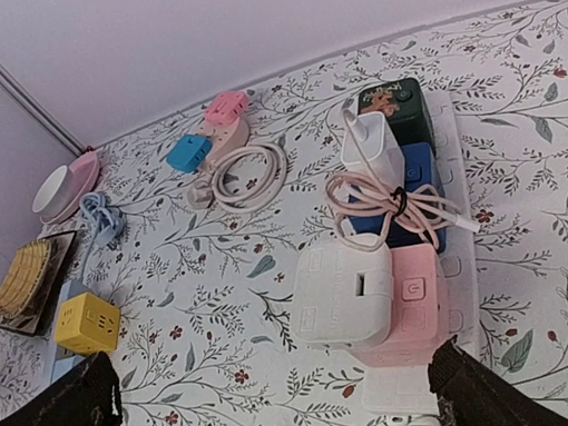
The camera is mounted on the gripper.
Is the white adapter @ (342, 298) positioned to the left or right of the gripper in this frame?
a) left
b) right

b)

how far forward along the approach axis is the white adapter @ (342, 298) relative to the finger tips
a) 5 cm
b) 9 cm
c) 16 cm

b)

